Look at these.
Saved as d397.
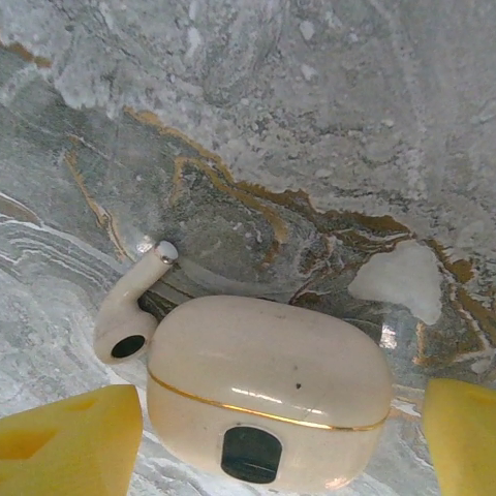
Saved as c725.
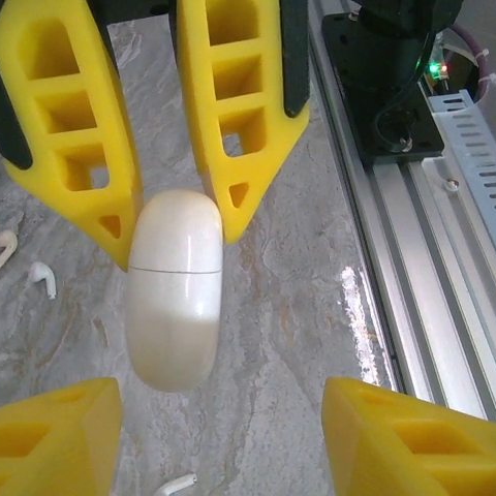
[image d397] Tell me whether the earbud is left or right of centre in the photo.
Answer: left
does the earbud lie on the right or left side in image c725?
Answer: left
